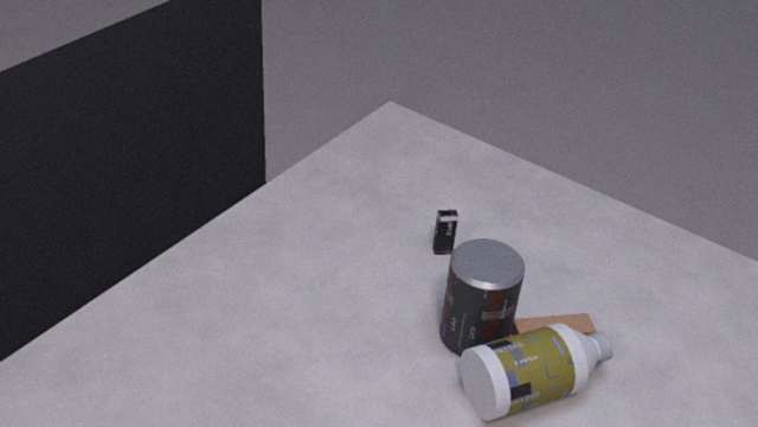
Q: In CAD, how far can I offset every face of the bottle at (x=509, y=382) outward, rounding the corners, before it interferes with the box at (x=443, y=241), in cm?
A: 17.4cm
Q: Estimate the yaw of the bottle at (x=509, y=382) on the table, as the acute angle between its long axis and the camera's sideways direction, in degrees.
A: 23 degrees
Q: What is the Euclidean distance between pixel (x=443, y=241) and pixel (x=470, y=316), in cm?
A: 17.0cm
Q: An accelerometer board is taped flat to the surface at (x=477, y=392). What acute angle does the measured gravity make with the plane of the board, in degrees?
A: 0 degrees
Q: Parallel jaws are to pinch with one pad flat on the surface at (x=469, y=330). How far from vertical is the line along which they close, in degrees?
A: 90 degrees
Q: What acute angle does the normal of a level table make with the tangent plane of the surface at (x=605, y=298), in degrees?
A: 90 degrees
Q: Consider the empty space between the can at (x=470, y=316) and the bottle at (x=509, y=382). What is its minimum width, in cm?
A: 1.1cm
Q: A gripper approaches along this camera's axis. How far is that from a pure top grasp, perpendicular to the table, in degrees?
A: 51 degrees
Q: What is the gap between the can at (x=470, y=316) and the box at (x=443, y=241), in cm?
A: 9.5cm
